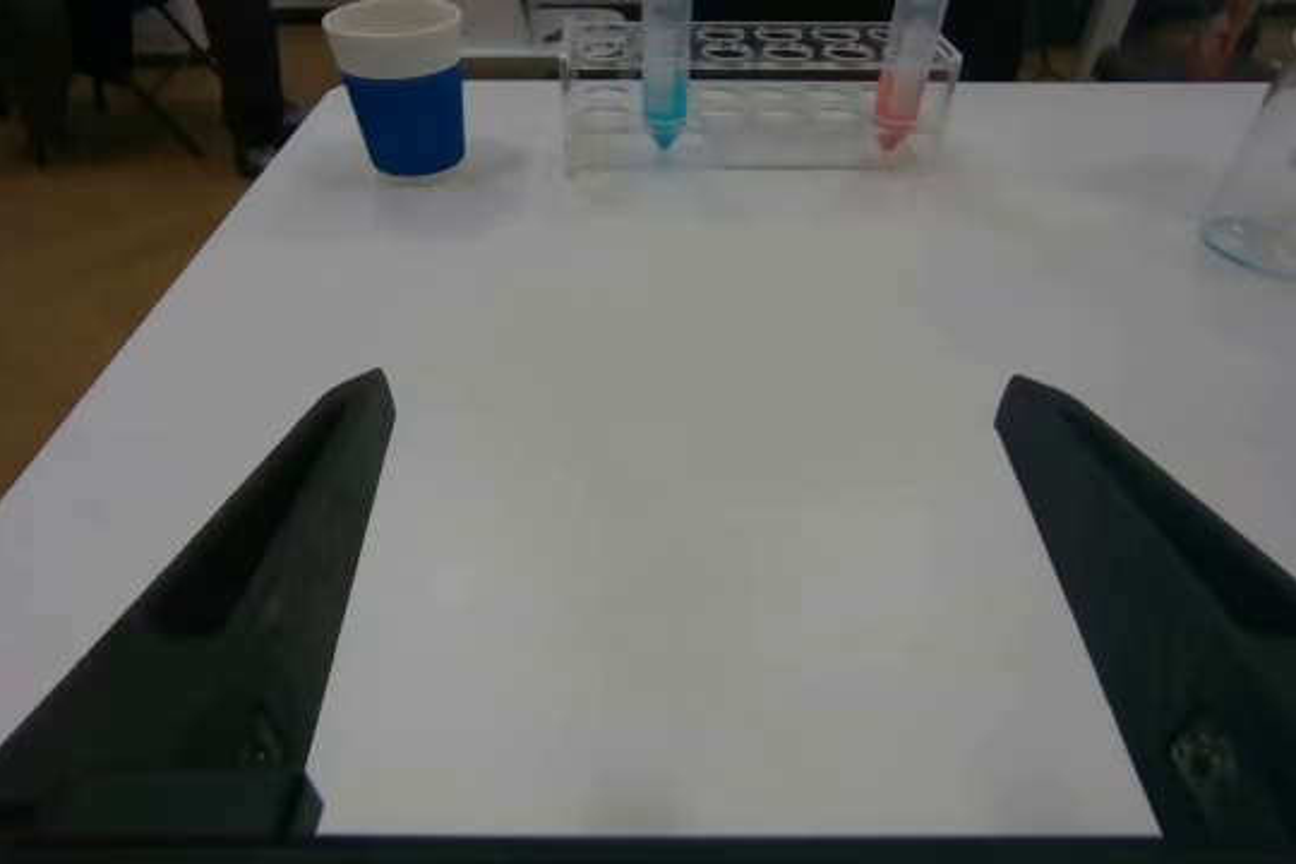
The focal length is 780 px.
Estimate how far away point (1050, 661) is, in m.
0.243
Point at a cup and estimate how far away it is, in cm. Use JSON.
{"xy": [394, 37], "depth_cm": 41.2}
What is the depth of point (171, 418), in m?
0.324
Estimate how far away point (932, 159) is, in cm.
50.9
